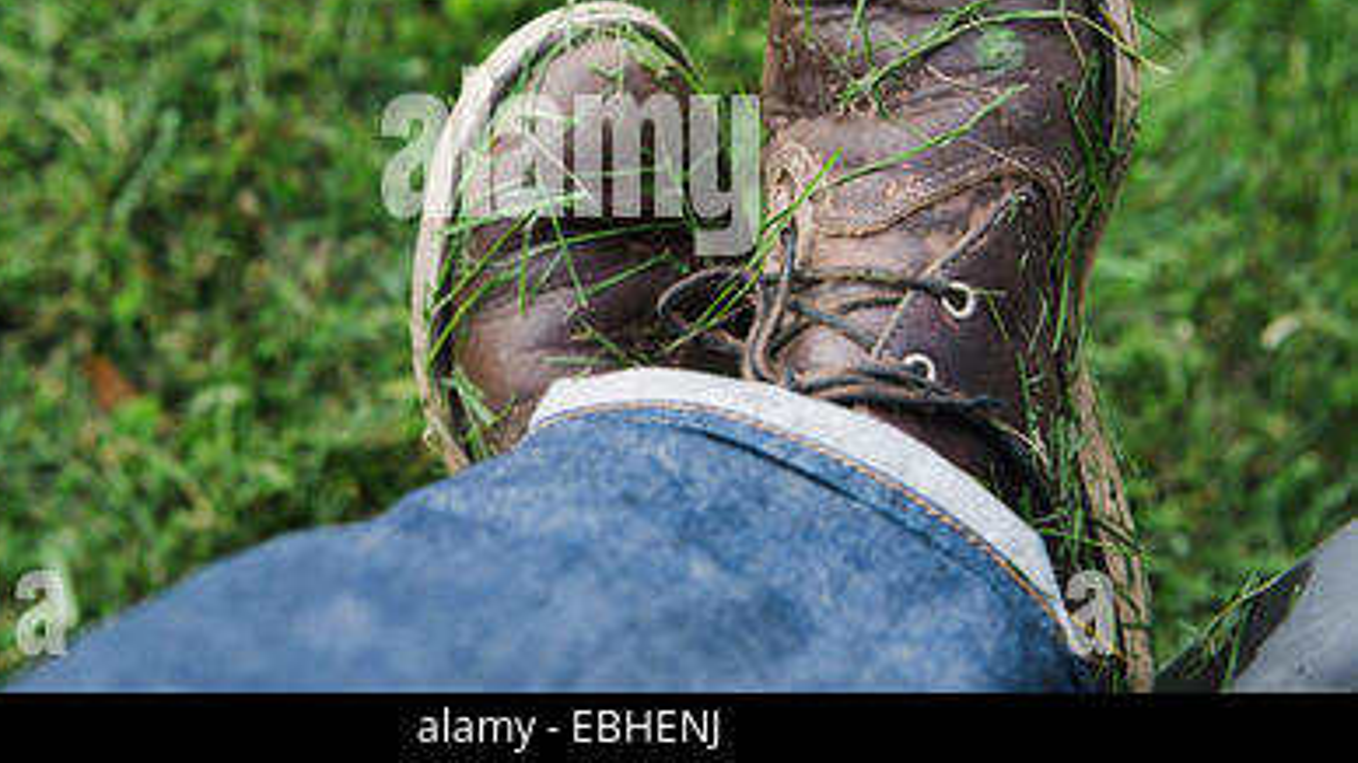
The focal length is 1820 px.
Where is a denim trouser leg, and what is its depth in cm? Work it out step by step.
Position in the image: (610, 572)
Edge pixels: (33, 677), (1041, 582)
Apparent size = √((1041 − 33)² + (677 − 582)²) = 1012 px
Real size ≈ 30.0 cm
Distance from the camera = focal length × real size ÷ apparent size = 1820 × 30.0 ÷ 1012 = 54.0 cm
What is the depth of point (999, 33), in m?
0.739
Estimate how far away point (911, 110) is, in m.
0.739
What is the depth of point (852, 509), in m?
0.580
